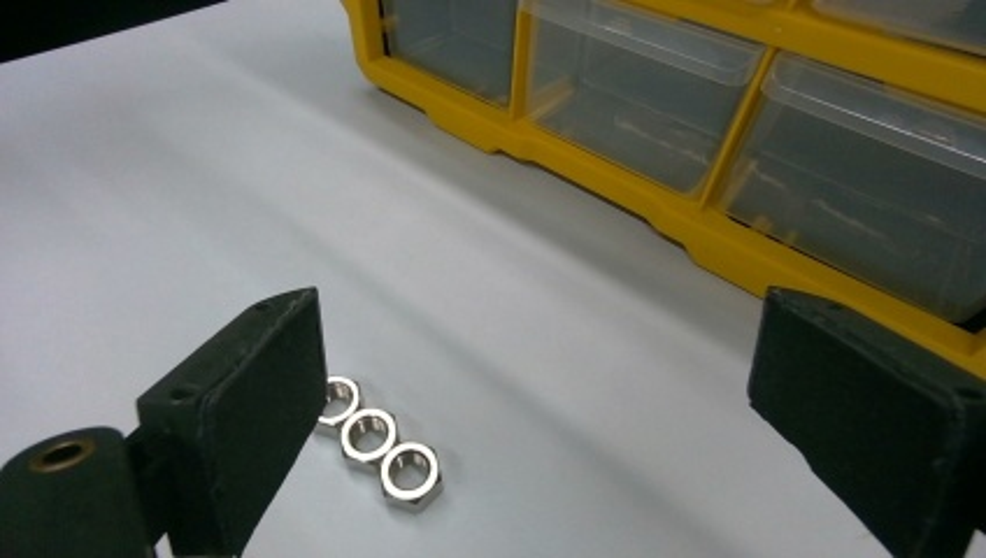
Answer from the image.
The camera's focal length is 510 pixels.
width of the shiny steel nut at 412,454	2.1 cm
range the shiny steel nut at 412,454 to the metal nut at 340,387	4.2 cm
the shiny steel nut at 412,454 distance to camera	18.4 cm
the metal nut at 340,387 camera distance	20.2 cm
